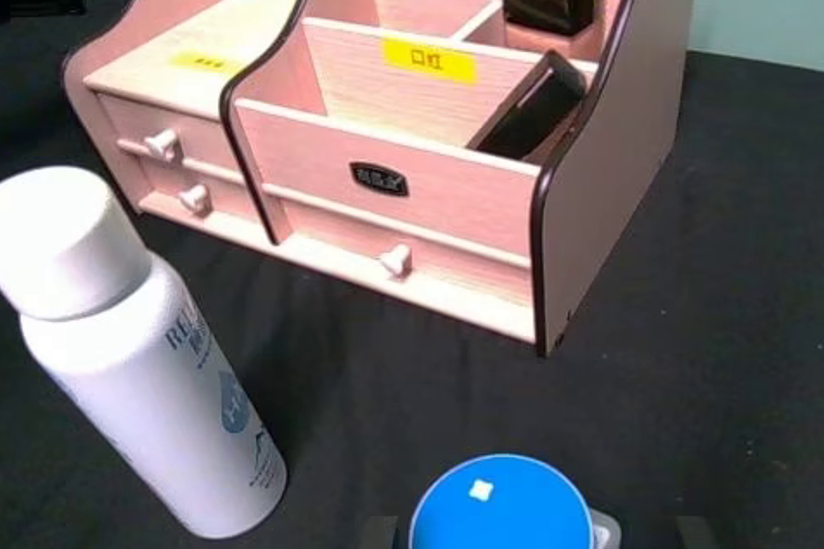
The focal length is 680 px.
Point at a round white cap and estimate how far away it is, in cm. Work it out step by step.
Position in the image: (49, 234)
Opposite edges: (13, 176), (93, 310)
Size in pixels = √((93 - 13)² + (310 - 176)²) = 156 px
True size ≈ 4.1 cm
Depth = focal length · true size / size in pixels = 680 · 4.1 / 156 = 17.9 cm
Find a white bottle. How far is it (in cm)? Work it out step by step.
Position in the image: (115, 326)
Opposite edges: (73, 397), (192, 302)
Size in pixels = √((192 - 73)² + (397 - 302)²) = 152 px
True size ≈ 4.2 cm
Depth = focal length · true size / size in pixels = 680 · 4.2 / 152 = 18.8 cm
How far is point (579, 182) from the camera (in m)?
0.278
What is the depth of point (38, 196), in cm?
17.6
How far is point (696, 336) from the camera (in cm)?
31.6
